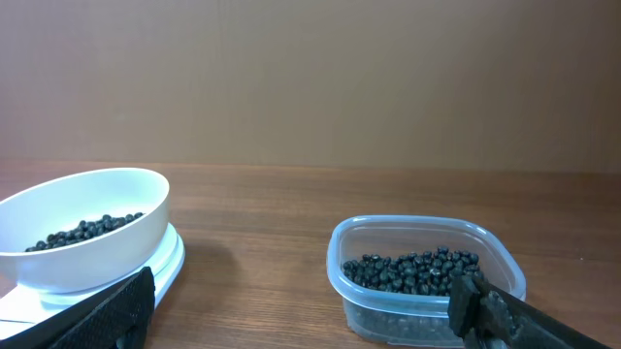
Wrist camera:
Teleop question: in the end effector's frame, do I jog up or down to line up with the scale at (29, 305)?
It's down in the gripper's frame.

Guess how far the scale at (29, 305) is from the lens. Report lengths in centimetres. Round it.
That's 30 centimetres.

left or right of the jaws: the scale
That's left.

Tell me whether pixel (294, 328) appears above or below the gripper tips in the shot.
In the shot, pixel (294, 328) is below the gripper tips.

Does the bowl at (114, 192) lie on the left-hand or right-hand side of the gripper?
left

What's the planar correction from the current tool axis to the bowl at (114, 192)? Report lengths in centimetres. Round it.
You'd move 24 centimetres to the left and 11 centimetres down.

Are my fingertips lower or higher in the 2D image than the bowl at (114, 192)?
In the 2D image, the fingertips appear lower than the bowl at (114, 192).

